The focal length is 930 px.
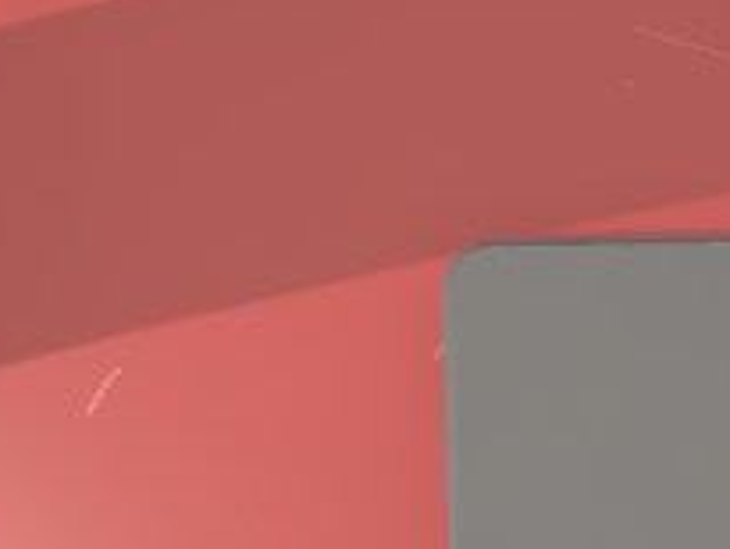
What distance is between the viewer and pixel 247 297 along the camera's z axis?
0.189 meters

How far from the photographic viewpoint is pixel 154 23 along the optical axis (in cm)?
20.2

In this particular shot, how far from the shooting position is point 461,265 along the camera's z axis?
0.571ft

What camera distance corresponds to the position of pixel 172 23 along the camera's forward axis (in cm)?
20.1

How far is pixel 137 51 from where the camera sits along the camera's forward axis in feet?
0.661
